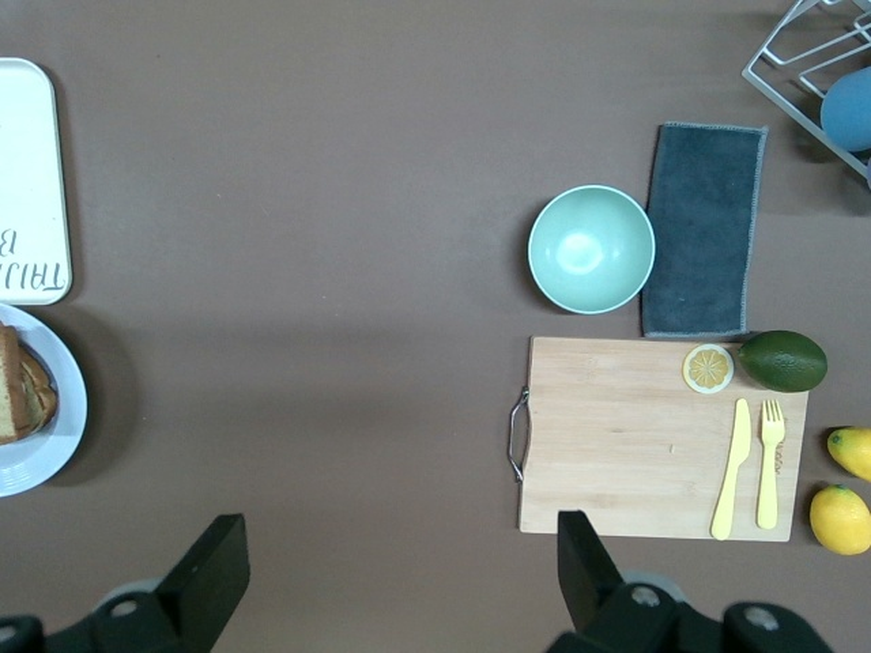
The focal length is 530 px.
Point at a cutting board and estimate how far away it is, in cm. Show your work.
Position in the image: (628, 448)
Endpoints: (528, 433), (800, 443)
Size in pixels = sqrt((800 - 528)**2 + (443 - 433)**2) = 272 px
Physical size ~ 32.5 cm
Depth = focal length * physical size / size in pixels = 530 * 32.5 / 272 = 63.3 cm
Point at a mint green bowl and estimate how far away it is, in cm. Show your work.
Position in the image: (591, 238)
Endpoints: (591, 185), (591, 313)
Size in pixels = 313 - 185 = 128 px
Physical size ~ 13.5 cm
Depth = focal length * physical size / size in pixels = 530 * 13.5 / 128 = 55.9 cm
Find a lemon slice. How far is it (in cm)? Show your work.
Position in the image: (709, 366)
Endpoints: (683, 369), (734, 369)
Size in pixels = 734 - 683 = 51 px
Physical size ~ 5.8 cm
Depth = focal length * physical size / size in pixels = 530 * 5.8 / 51 = 60.3 cm
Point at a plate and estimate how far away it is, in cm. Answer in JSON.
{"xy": [31, 459], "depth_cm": 59.9}
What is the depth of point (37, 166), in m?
0.582
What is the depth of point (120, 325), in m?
0.607
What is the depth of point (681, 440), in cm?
61.6
